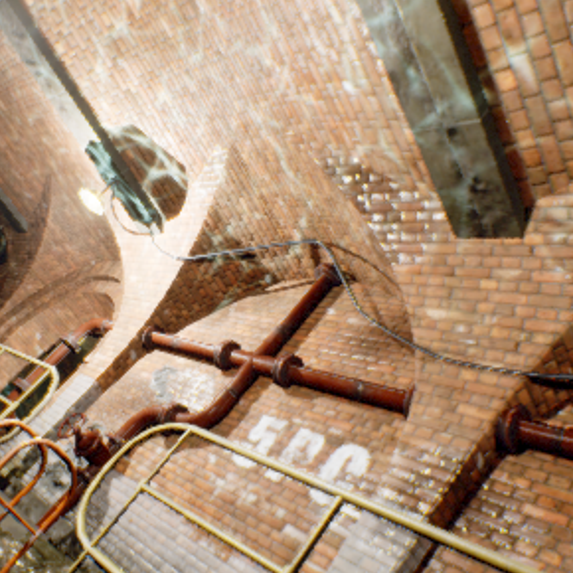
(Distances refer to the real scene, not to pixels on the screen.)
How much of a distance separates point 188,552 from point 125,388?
119 inches

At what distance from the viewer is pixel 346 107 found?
569 cm

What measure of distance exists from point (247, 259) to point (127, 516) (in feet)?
11.7

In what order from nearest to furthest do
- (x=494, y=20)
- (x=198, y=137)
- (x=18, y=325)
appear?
(x=494, y=20) → (x=198, y=137) → (x=18, y=325)

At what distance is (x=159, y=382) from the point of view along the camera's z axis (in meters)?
7.88

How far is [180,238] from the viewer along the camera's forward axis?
8423 mm

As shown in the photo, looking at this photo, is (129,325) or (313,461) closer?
(313,461)

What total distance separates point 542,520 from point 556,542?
0.57ft

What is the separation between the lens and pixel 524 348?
5.08 meters

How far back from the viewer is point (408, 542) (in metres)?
4.58

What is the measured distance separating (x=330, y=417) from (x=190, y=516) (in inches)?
138

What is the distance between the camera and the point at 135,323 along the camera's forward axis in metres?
8.66

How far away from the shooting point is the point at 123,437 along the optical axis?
702cm

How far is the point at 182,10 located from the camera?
6.20 m

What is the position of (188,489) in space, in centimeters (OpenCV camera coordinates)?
(-100, 200, 617)

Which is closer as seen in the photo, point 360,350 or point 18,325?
point 360,350

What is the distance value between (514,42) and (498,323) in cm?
207

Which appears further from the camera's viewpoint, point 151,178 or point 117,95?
point 151,178

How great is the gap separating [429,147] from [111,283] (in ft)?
24.4

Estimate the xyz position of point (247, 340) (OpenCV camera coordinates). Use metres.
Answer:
(-0.52, 0.66, 7.74)

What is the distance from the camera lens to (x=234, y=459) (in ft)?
20.4

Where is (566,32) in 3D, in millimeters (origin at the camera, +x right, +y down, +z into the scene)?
(1678, -1573, 4248)

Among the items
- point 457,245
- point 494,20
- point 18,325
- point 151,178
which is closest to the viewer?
point 494,20
